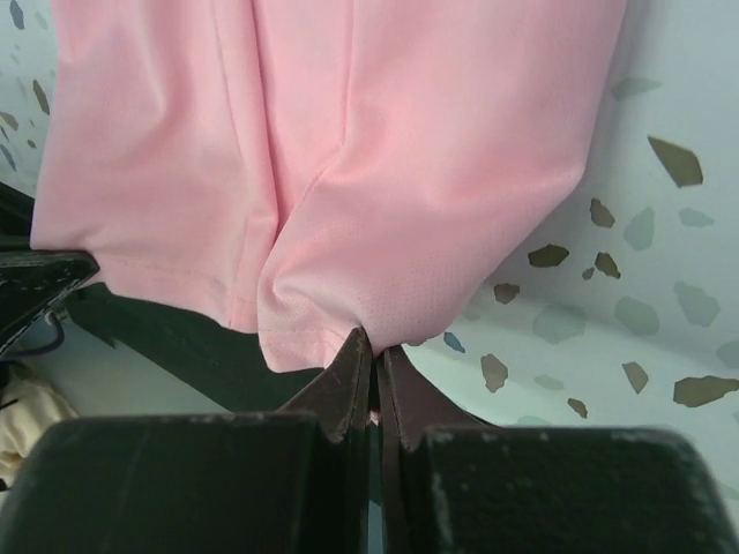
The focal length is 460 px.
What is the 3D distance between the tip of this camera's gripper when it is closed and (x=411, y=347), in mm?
66

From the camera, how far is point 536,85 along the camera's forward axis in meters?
0.126

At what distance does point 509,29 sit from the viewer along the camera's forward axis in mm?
124

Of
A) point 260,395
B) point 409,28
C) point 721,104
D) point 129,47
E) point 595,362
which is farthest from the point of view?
point 260,395

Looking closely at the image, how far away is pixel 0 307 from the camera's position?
21.1cm

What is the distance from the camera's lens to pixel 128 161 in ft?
0.703

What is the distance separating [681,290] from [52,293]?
0.268 m

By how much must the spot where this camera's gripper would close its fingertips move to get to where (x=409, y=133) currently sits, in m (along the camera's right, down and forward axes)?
(0.012, -0.069, 0.004)

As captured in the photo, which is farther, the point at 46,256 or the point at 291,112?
the point at 46,256

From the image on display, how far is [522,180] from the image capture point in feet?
0.450

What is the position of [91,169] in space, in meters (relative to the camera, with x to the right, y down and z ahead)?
(-0.138, -0.055, 0.216)

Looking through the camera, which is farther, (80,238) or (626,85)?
(80,238)

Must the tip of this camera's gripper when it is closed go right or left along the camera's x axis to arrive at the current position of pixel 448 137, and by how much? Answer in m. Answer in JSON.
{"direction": "right", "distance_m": 0.024}

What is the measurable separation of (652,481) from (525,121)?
0.120 meters

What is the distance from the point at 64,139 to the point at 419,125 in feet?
0.579

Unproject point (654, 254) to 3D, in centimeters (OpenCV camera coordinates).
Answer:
(8.4, -0.9, 13.7)

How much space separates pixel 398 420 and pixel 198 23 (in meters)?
0.185

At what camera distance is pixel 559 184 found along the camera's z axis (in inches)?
5.25

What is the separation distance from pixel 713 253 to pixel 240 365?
10.27 inches

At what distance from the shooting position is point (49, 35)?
9.58 inches

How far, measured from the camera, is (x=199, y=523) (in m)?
0.029

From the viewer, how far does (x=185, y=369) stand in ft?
1.144

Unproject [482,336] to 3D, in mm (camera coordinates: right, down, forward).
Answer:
(43, 22, 188)

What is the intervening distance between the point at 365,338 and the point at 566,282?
7.5cm

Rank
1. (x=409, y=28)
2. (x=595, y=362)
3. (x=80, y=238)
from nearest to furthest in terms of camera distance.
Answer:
(x=409, y=28), (x=595, y=362), (x=80, y=238)

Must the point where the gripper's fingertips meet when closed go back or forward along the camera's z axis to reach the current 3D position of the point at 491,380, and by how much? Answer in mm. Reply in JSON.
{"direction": "forward", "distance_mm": 47}
